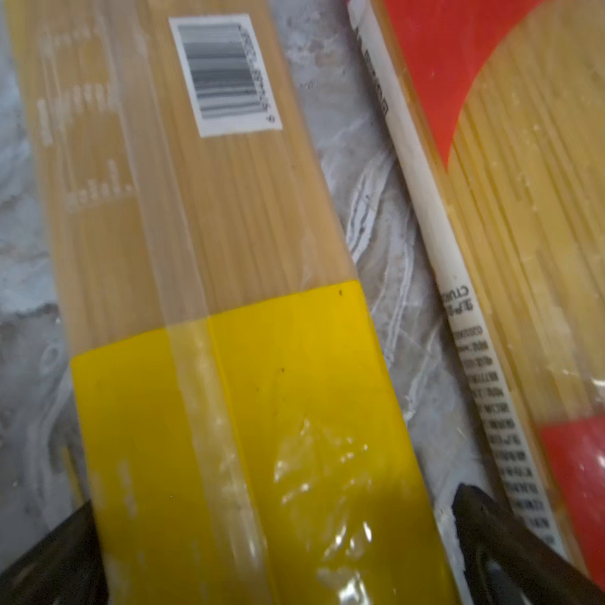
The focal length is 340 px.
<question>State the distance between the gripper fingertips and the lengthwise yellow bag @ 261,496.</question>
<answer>0.9 in</answer>
